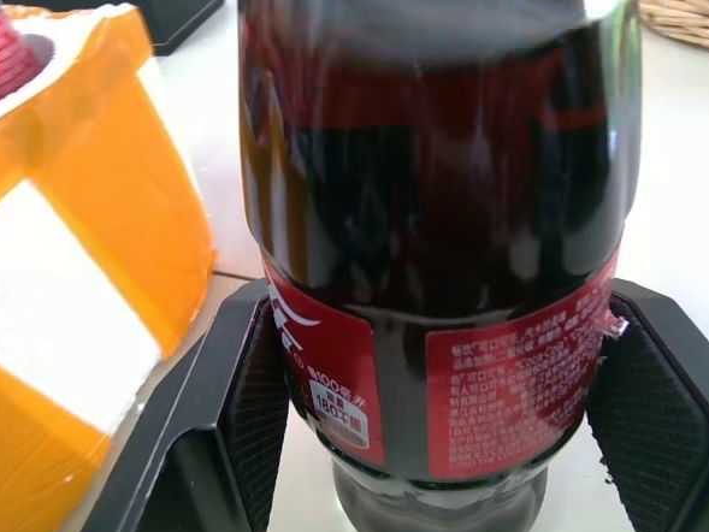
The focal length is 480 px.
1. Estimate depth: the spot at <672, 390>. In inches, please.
about 2.3 inches
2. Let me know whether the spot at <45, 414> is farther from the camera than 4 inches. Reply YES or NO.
YES
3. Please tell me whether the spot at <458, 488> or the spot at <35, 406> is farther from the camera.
the spot at <35, 406>
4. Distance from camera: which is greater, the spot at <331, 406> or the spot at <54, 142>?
the spot at <54, 142>
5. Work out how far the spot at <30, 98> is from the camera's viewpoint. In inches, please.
about 4.2 inches
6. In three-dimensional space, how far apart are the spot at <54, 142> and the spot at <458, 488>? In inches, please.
about 4.6 inches
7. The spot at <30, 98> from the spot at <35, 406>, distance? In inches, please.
about 2.9 inches
